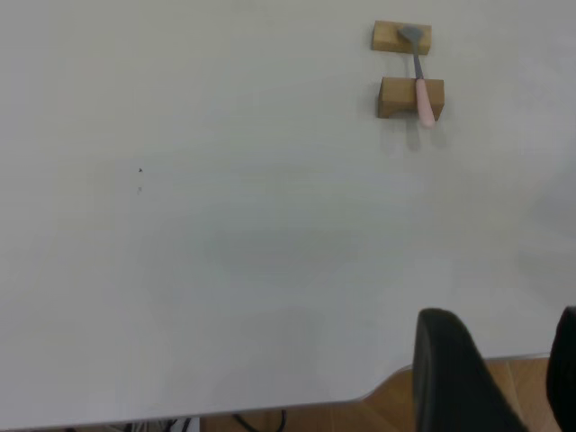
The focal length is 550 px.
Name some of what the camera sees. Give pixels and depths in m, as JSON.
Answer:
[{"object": "pink spoon", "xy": [420, 81], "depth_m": 0.535}]

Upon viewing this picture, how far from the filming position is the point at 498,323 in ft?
1.551

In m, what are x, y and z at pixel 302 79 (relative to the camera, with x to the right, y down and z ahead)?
(0.009, -0.150, 0.578)

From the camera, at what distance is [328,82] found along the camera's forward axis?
0.577 meters

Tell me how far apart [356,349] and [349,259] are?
0.264 feet

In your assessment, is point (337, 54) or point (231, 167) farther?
point (337, 54)

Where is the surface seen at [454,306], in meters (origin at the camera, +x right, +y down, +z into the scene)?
(0.138, 0.073, 0.479)

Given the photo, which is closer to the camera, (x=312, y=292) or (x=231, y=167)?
(x=312, y=292)

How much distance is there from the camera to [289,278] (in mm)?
488

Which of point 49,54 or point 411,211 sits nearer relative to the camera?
point 411,211

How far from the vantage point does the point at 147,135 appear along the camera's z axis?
1.802 feet

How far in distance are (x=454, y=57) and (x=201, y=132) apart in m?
0.280

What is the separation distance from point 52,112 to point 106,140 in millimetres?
67

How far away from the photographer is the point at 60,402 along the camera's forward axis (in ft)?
1.460

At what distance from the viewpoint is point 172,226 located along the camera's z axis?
20.03 inches

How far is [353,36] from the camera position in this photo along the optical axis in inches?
23.71

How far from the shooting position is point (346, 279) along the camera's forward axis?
48.8 centimetres

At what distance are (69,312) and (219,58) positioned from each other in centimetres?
29.9
